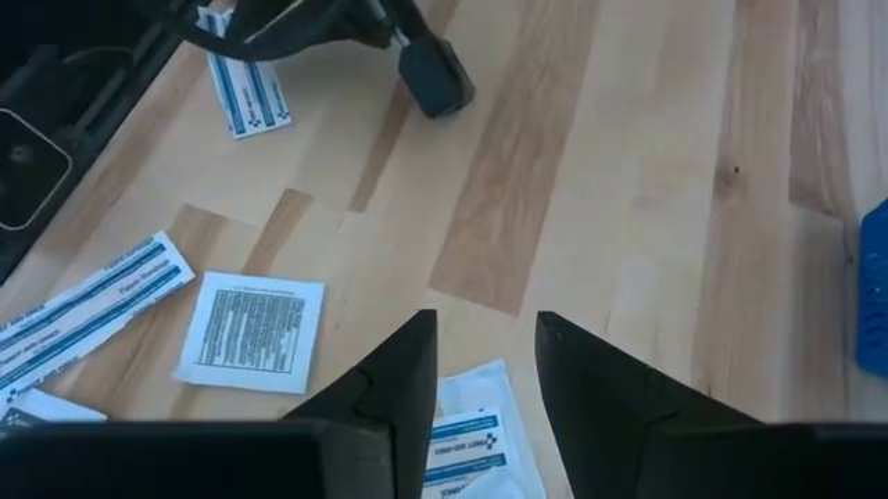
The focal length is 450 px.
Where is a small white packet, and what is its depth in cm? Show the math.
Position in the image: (247, 348)
Edges: (190, 326), (314, 339)
Size in pixels = √((314 − 190)² + (339 − 326)²) = 125 px
Physical size ≈ 5.5 cm
Distance from the camera = focal length × physical size / size in pixels = 450 × 5.5 / 125 = 19.8 cm
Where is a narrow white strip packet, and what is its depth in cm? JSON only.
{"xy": [47, 338], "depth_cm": 19.1}
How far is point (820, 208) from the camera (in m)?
0.25
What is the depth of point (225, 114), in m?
0.24
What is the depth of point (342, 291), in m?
0.21
